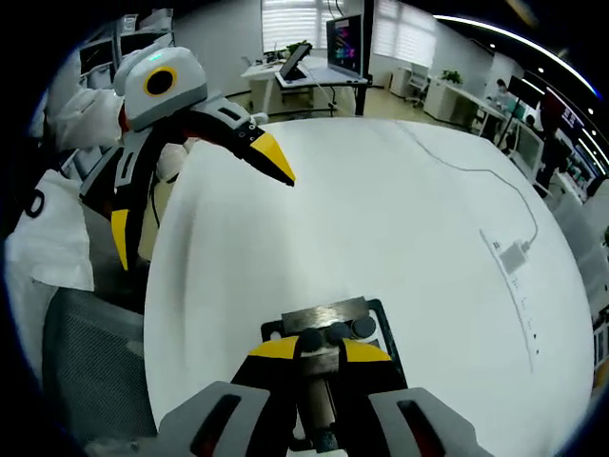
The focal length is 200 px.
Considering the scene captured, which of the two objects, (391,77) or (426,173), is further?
(391,77)

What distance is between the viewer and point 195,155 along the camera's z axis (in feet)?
1.329

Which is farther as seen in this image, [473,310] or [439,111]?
[439,111]

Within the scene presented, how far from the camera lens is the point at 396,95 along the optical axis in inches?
121.39

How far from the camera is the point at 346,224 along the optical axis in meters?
0.280

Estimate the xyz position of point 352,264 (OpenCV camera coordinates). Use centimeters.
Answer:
(4.9, 2.9, 24.6)

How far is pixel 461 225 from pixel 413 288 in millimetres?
170

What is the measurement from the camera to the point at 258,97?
199.9cm

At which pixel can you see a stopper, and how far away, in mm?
[313,341], 144 mm

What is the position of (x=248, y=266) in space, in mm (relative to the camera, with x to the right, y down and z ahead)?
(-80, 32, 243)

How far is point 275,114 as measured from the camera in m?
2.324

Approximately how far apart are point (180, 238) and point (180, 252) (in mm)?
28

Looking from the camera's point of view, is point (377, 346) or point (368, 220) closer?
point (377, 346)

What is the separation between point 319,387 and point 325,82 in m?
0.681

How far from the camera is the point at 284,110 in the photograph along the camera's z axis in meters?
2.371

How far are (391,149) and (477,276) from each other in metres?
0.321

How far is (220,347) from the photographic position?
7.29 inches

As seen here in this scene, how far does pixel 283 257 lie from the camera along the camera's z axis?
251 millimetres
